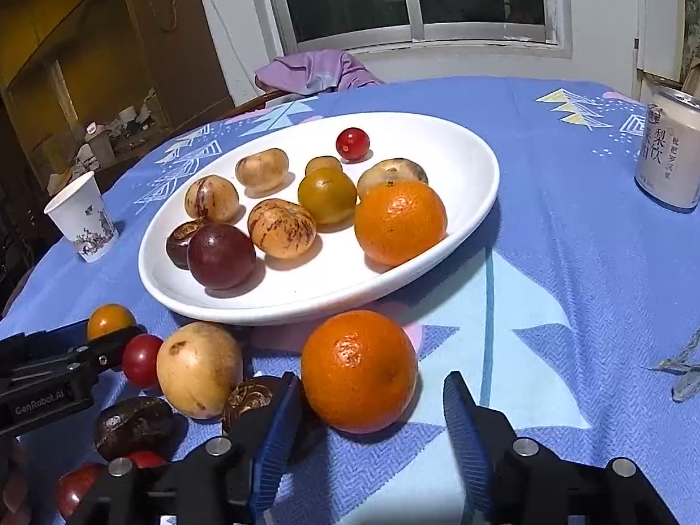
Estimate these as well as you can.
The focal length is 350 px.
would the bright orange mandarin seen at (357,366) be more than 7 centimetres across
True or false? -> false
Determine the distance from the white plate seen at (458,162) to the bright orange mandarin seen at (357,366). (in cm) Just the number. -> 18.7
